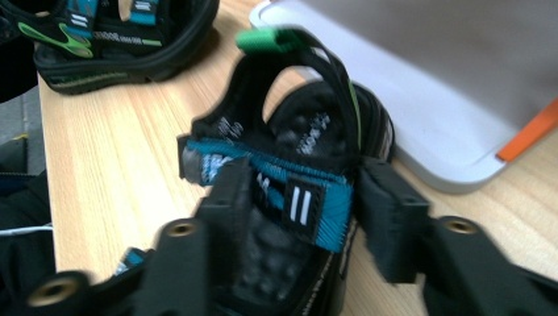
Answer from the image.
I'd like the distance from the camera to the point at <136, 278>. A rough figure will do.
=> ~6 centimeters
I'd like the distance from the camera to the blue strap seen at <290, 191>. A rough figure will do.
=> ~9 centimeters
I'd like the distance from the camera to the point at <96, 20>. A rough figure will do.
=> ~22 centimeters
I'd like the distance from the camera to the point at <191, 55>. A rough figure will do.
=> ~25 centimeters
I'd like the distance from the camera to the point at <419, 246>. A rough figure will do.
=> ~7 centimeters
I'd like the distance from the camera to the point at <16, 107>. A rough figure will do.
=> ~146 centimeters
